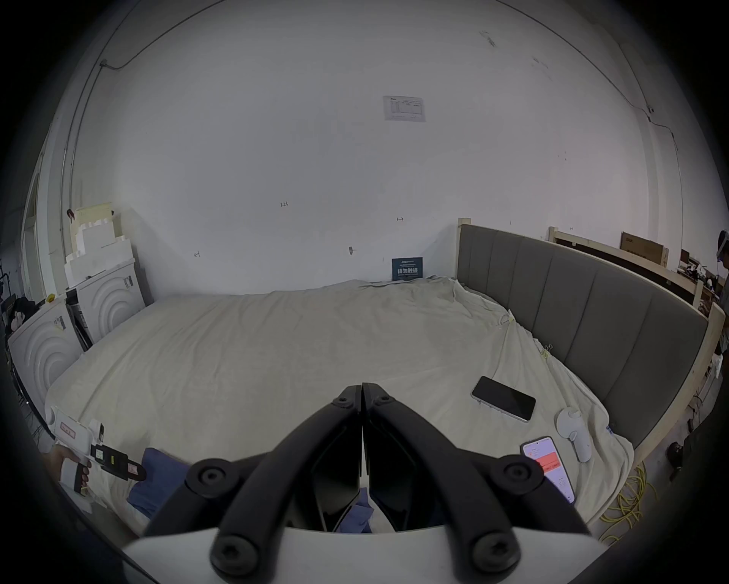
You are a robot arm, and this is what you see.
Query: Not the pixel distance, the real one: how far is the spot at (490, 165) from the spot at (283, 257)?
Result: 132.2 centimetres
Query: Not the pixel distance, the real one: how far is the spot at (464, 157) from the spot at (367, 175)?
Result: 57.1 centimetres
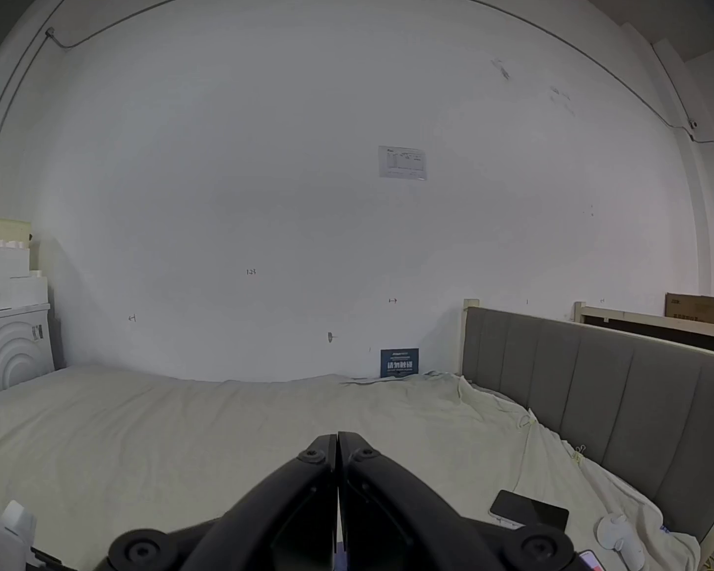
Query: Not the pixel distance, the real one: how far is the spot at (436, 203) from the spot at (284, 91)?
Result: 91.3 centimetres
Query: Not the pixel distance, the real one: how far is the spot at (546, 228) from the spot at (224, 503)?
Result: 175.4 centimetres
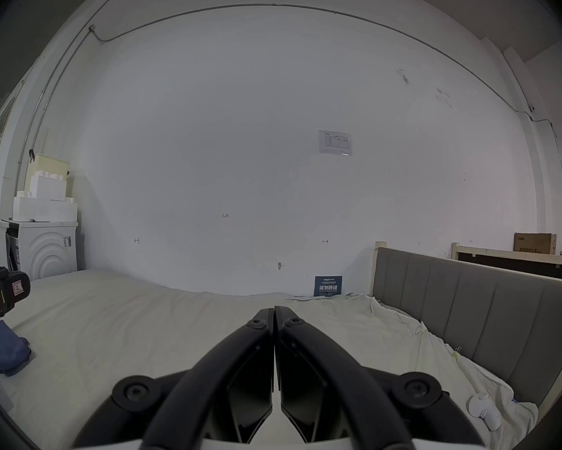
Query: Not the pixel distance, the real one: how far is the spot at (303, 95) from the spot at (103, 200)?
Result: 167.1 centimetres
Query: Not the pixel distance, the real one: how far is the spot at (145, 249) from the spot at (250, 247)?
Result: 72.8 centimetres
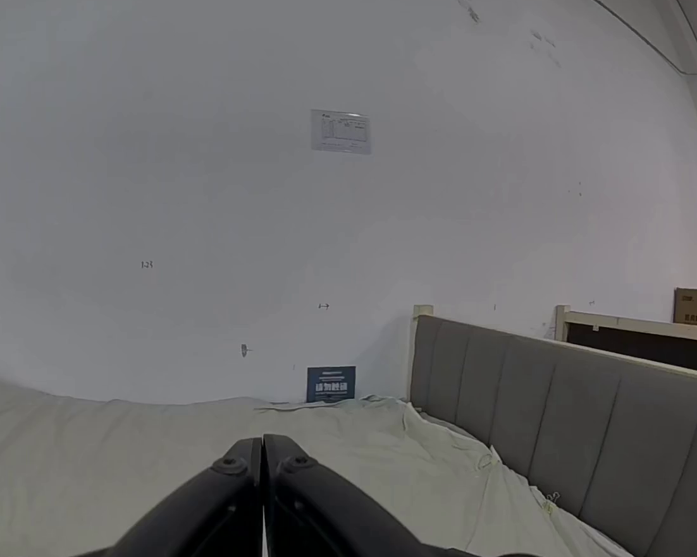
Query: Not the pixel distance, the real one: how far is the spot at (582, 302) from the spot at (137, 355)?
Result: 200.7 centimetres
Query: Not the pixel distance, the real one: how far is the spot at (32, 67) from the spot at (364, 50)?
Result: 137.0 centimetres
